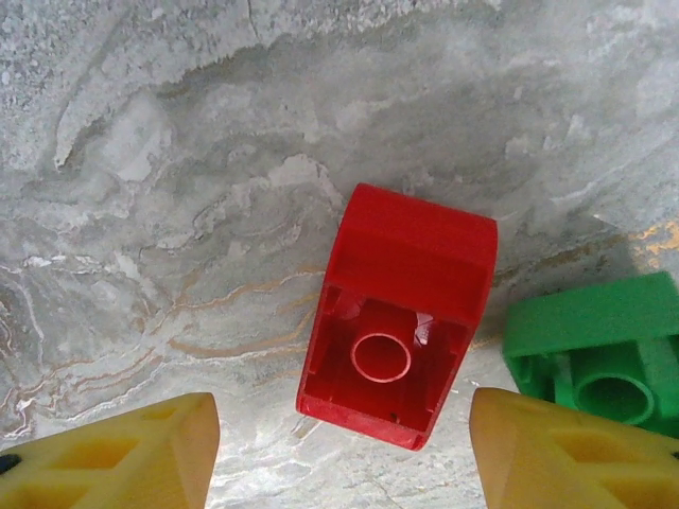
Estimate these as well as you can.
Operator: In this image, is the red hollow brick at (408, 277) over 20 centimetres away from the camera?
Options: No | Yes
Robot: No
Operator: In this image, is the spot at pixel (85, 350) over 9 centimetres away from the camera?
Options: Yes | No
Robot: Yes
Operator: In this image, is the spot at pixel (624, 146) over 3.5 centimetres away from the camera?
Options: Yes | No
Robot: Yes
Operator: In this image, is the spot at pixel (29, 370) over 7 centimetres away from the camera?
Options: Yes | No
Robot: Yes
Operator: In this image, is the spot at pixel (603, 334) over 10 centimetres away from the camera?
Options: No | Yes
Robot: No
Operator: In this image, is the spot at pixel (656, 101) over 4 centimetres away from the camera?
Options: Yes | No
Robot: Yes
